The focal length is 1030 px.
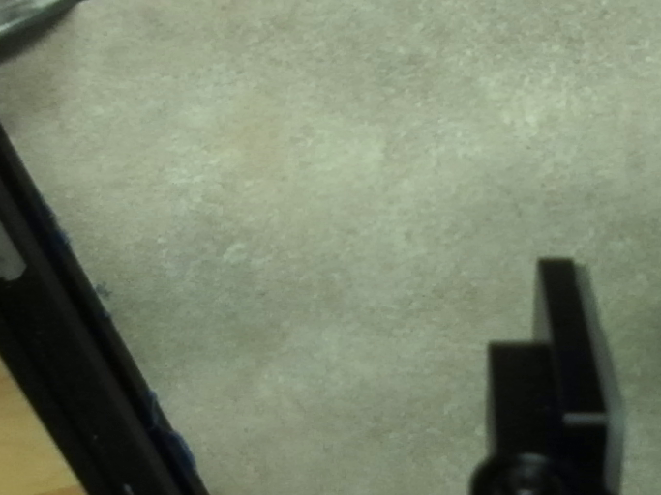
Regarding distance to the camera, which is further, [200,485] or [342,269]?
[200,485]

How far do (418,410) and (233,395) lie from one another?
50 millimetres

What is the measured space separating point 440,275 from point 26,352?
101 millimetres

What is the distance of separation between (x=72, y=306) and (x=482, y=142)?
105mm

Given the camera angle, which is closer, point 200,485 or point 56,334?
point 56,334

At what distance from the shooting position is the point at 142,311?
0.884 feet

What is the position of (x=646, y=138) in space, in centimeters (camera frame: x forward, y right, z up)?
(23.5, 7.4, 2.5)

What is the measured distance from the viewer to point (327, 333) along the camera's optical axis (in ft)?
0.882

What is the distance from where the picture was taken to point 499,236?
251 mm

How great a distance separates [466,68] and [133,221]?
0.089m

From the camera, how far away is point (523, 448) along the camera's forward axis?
11.3cm

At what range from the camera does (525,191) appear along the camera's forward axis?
0.802 ft

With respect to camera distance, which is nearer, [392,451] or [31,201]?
[31,201]

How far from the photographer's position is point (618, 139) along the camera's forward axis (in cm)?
23.6

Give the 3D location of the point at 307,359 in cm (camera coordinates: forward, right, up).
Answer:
(27.4, -0.6, -2.9)

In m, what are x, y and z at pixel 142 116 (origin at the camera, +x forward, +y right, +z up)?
(0.243, -0.042, 0.030)

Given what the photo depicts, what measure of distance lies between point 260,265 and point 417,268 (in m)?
0.039

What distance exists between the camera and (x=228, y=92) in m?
0.238

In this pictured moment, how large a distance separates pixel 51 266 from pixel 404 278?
0.083 m

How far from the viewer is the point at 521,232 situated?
9.83 inches

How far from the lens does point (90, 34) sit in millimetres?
235
